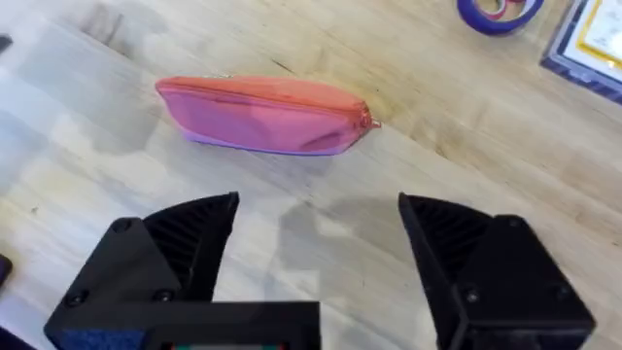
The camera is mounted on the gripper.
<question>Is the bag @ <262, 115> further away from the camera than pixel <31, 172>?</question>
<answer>No</answer>
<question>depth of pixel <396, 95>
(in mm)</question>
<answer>443 millimetres</answer>
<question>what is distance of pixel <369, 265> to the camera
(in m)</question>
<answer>0.429 metres</answer>
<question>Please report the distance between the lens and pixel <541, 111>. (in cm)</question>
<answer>43.9 centimetres</answer>
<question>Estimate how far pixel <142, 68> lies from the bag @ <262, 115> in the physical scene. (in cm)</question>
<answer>20.5 centimetres</answer>
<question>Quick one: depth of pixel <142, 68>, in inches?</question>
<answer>17.8 inches</answer>
